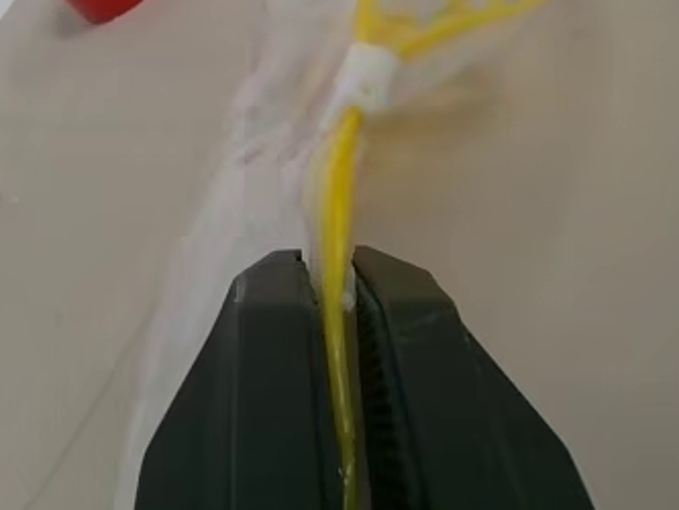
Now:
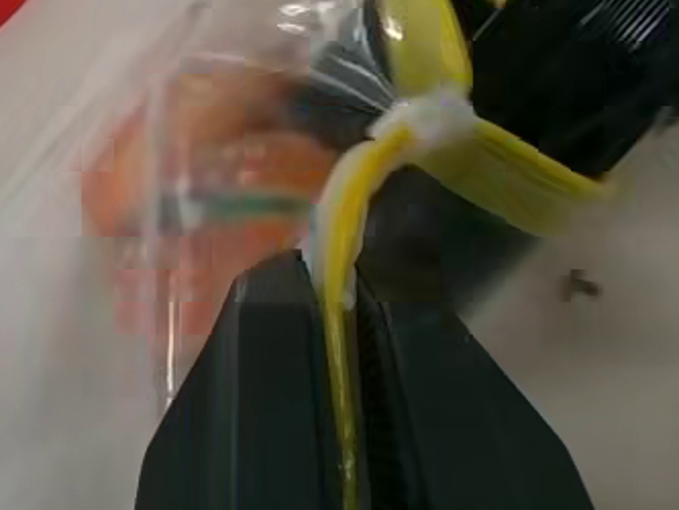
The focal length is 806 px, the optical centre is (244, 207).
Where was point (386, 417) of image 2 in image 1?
on the gripper
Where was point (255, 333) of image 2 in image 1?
on the gripper
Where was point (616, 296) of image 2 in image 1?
out of view
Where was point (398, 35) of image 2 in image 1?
moved
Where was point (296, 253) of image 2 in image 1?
on the gripper
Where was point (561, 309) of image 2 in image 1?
out of view
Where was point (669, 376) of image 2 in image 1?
out of view
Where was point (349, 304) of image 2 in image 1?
on the gripper
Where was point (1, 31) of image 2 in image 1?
out of view
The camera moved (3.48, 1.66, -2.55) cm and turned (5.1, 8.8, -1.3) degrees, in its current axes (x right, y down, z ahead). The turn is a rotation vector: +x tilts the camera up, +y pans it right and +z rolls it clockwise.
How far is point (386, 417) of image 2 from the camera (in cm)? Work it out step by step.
Match in image 1: it moves with the camera, so can't triangulate
Estimated depth ≈ 6.8 cm
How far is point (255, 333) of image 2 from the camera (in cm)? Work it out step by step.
Match in image 1: it moves with the camera, so can't triangulate
Estimated depth ≈ 7.2 cm
